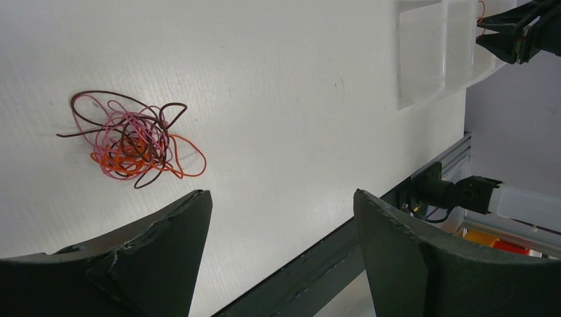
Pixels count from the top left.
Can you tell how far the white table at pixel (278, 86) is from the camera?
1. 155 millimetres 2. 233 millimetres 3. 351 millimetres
3. 351 millimetres
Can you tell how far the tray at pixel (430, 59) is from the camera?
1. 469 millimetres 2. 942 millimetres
1. 469 millimetres
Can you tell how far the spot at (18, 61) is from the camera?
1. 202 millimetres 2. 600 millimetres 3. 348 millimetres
1. 202 millimetres
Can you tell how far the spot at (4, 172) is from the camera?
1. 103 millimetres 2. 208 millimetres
2. 208 millimetres
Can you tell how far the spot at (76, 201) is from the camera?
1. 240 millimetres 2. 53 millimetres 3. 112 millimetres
1. 240 millimetres
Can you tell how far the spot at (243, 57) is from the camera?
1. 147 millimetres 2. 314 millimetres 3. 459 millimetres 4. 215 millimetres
2. 314 millimetres
